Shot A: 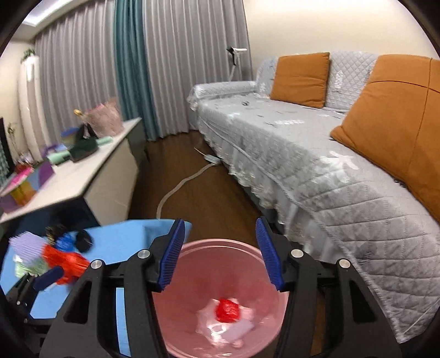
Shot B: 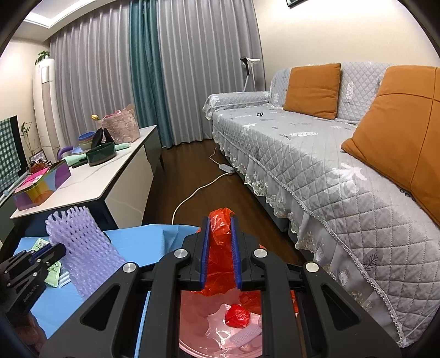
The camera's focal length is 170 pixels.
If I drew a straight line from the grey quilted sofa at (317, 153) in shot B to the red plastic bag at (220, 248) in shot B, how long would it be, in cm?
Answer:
Approximately 39.5 cm.
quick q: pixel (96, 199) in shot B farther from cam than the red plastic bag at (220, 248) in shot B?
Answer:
Yes.
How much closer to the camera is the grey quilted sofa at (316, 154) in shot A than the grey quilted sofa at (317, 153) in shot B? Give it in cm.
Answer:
6.1 cm.
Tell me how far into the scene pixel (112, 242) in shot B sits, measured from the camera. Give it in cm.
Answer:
Approximately 32.9 cm.
